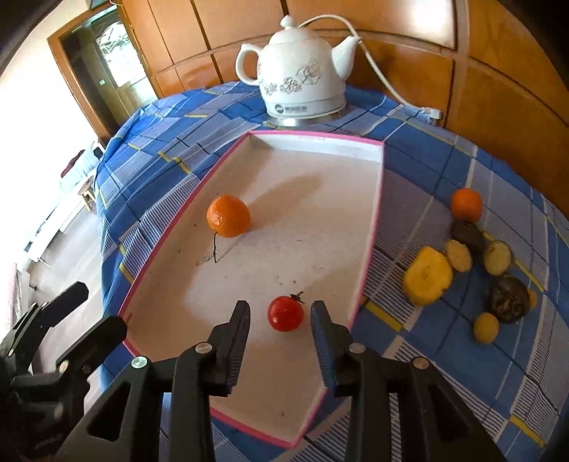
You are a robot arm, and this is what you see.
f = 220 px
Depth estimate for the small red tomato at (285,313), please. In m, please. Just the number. 0.145
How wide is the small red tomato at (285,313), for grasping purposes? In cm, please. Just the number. 2.7
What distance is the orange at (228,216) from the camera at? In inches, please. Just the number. 7.5
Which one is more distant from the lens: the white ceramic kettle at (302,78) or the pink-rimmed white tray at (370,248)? white ceramic kettle
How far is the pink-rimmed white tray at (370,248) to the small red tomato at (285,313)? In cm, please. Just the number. 7.7
